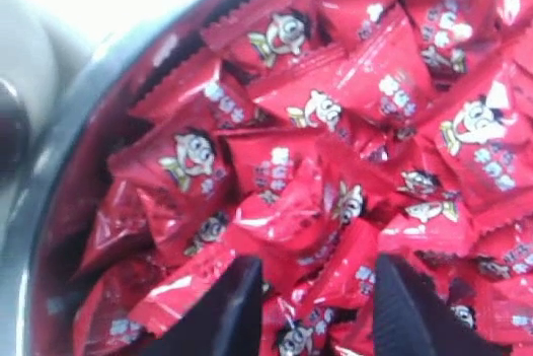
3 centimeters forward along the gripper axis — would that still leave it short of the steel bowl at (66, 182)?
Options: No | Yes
No
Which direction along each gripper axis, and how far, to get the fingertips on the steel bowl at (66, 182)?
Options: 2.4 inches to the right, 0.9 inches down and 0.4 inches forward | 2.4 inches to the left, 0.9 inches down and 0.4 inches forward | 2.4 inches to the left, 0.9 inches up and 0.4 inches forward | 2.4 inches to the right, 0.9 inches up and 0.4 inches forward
2.4 inches to the left, 0.9 inches up and 0.4 inches forward
